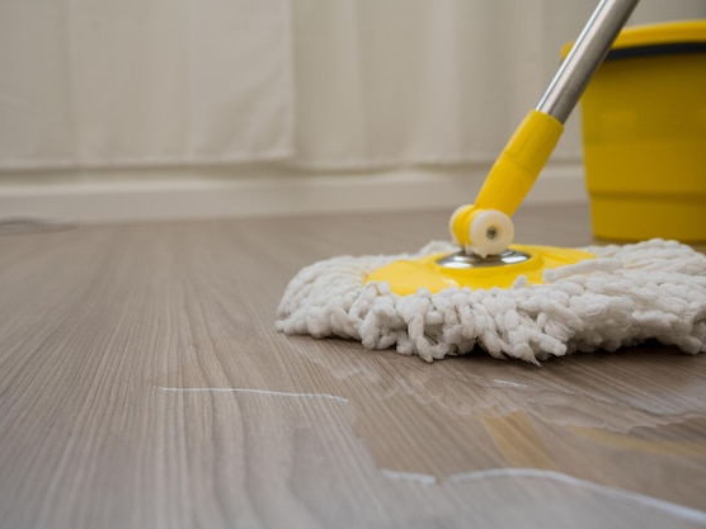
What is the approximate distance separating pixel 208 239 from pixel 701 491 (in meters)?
1.27

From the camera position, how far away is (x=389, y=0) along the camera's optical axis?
1.97 m

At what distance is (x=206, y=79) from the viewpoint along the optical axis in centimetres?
189

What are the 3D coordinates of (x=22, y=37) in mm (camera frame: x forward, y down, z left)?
(1813, -531, 773)

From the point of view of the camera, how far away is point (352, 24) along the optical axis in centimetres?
194

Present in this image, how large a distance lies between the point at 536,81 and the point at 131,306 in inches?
58.5

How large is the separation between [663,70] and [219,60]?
109 centimetres

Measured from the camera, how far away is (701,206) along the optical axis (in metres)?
1.19

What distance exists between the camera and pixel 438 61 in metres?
1.99

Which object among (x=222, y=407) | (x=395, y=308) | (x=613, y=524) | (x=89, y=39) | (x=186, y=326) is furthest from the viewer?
(x=89, y=39)

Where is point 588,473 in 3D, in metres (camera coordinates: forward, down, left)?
(0.36, 0.10, -0.11)

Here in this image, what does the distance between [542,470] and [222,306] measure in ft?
1.70

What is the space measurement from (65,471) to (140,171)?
1667 mm

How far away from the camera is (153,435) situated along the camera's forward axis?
0.43 m

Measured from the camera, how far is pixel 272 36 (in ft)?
6.21

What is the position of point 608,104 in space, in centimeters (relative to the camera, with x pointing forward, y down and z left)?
(124, -25, -40)

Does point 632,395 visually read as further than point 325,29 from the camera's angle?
No

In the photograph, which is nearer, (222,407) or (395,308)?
(222,407)

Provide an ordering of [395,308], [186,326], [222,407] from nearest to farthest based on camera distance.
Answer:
1. [222,407]
2. [395,308]
3. [186,326]

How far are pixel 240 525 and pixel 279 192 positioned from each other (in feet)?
5.72

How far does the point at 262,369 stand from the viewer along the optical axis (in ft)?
1.84

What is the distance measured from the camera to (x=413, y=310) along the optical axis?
22.4 inches
